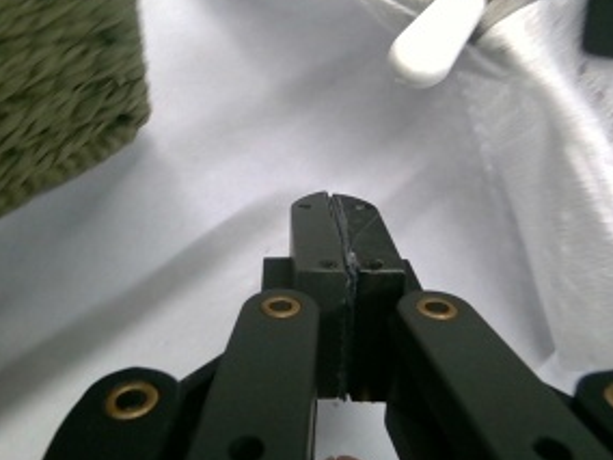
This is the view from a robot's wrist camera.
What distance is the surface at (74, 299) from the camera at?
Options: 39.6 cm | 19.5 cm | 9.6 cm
9.6 cm

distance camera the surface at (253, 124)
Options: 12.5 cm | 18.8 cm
12.5 cm

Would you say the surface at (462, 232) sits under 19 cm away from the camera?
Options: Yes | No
Yes

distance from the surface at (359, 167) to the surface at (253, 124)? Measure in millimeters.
31 mm

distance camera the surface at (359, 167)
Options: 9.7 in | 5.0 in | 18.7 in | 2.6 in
5.0 in

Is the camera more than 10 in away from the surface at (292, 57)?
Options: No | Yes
No

